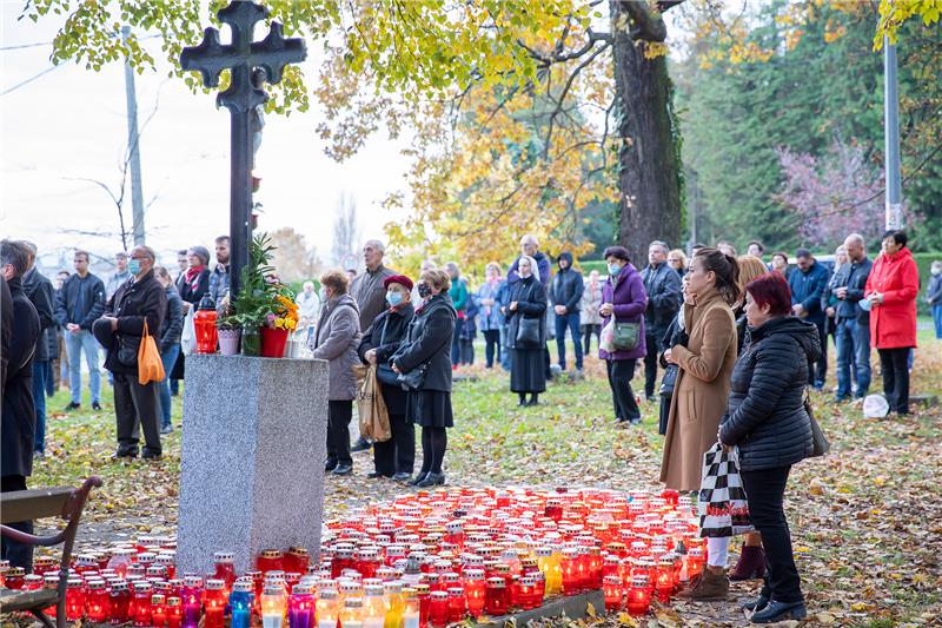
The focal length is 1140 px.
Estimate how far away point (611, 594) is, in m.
6.668
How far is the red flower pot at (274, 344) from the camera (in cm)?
669.5
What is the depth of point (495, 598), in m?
6.129
